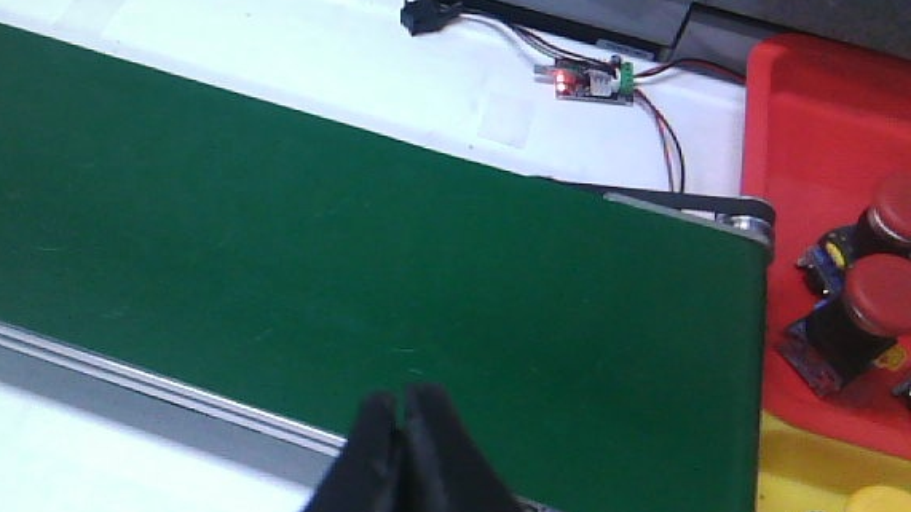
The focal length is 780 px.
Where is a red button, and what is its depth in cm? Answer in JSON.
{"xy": [876, 291], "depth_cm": 33.1}
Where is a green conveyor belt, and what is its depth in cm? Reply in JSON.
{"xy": [289, 262], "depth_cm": 33.3}
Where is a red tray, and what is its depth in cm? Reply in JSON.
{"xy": [827, 131], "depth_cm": 48.4}
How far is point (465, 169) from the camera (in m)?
0.367
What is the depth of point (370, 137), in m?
0.374
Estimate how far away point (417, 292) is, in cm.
32.9
